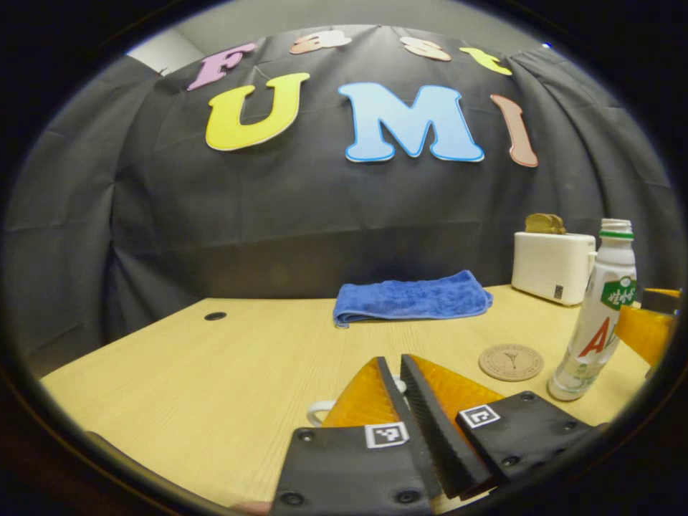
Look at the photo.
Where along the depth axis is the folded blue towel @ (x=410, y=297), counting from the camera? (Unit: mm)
roughly 485 millimeters
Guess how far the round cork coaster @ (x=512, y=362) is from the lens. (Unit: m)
roughly 0.209 meters
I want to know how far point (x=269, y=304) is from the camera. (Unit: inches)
roughly 23.1 inches
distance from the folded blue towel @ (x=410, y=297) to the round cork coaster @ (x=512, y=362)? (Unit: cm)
roughly 29.2 centimeters
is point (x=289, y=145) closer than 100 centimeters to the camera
yes
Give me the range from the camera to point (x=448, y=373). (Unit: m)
roughly 0.103 meters
